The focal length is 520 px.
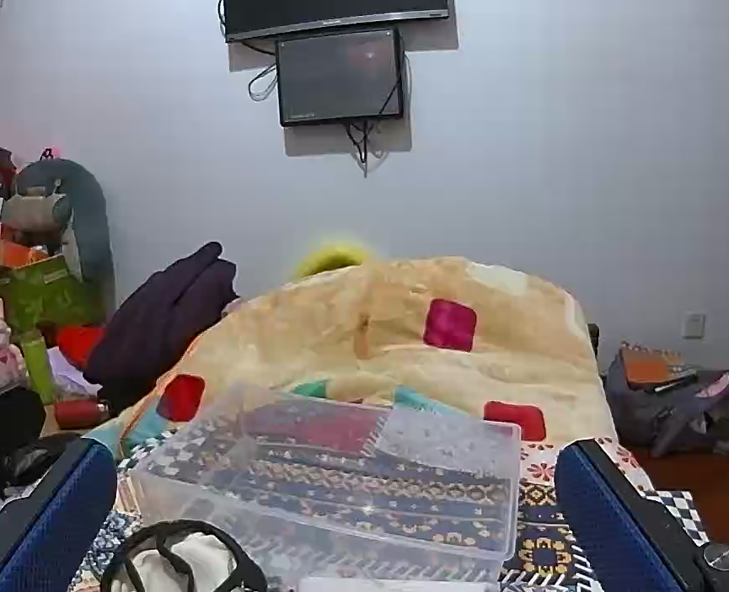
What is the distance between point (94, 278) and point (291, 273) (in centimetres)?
77.0

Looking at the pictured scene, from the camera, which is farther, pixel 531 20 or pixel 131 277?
pixel 131 277

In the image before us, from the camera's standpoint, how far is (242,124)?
1671 mm

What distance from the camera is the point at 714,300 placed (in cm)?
157.3

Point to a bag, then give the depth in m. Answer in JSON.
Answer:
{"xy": [676, 399], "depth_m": 1.279}

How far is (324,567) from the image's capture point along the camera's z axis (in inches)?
11.75

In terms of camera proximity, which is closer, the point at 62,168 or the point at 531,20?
the point at 531,20

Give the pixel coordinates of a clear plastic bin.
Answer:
(339, 483)

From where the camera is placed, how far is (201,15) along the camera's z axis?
1574 millimetres

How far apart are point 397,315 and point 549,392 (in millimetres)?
286

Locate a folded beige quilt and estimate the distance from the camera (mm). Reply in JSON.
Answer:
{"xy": [393, 322], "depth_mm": 879}

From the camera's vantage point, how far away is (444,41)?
4.901 ft

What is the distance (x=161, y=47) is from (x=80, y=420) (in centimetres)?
135.1

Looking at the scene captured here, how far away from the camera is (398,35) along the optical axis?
4.763ft

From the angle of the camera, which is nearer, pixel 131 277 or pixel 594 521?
pixel 594 521

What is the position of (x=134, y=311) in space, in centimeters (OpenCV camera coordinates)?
(-48.1, 3.1, 102.0)

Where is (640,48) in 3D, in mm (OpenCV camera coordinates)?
(908, -800, 1384)

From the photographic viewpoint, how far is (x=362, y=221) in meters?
1.709

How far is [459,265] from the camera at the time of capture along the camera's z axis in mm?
958

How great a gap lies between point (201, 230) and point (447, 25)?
1.100 m
